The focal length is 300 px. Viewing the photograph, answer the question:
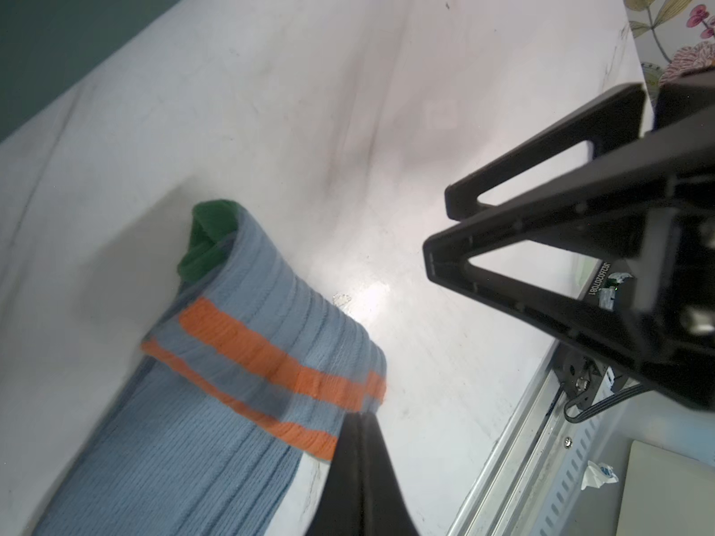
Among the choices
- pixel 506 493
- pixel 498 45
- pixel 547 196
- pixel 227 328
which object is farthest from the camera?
pixel 506 493

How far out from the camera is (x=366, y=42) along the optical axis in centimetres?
17.2

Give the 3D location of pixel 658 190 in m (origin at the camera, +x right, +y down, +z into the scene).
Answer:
(0.065, -0.016, 0.064)

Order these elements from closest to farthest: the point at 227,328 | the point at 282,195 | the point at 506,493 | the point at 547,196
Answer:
the point at 547,196
the point at 227,328
the point at 282,195
the point at 506,493

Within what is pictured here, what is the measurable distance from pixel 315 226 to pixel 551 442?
28.4 centimetres

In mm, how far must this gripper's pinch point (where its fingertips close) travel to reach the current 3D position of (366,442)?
17

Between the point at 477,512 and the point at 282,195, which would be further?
the point at 477,512

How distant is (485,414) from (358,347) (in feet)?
0.490

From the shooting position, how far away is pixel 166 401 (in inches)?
5.06

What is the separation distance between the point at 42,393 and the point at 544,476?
1.140ft

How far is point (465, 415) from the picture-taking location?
222 mm

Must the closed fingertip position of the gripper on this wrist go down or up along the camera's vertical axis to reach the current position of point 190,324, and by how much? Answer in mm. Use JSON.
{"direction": "up", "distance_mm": 33}

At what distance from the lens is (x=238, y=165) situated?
0.141 metres

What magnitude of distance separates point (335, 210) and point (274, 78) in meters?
0.067

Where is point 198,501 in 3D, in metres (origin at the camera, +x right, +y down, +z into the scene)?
(-0.069, 0.095, 0.135)

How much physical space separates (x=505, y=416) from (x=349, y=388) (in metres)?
0.177

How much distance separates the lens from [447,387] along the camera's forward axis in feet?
0.696

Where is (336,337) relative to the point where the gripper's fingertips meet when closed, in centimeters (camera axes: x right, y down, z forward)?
(-1.0, -2.0, 4.1)

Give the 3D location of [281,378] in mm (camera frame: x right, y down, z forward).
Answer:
(-29, 39, 115)

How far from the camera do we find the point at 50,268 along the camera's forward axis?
11.3 cm

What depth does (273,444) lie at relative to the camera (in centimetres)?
15.2

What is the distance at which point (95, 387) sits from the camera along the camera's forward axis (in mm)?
120

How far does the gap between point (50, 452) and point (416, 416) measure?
17.7 cm

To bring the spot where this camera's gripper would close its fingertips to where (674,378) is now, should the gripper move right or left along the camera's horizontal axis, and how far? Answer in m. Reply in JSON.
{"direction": "right", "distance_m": 0.081}

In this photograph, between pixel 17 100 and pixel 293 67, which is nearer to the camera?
pixel 17 100

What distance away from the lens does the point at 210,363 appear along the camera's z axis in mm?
100

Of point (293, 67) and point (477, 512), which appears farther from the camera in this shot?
point (477, 512)
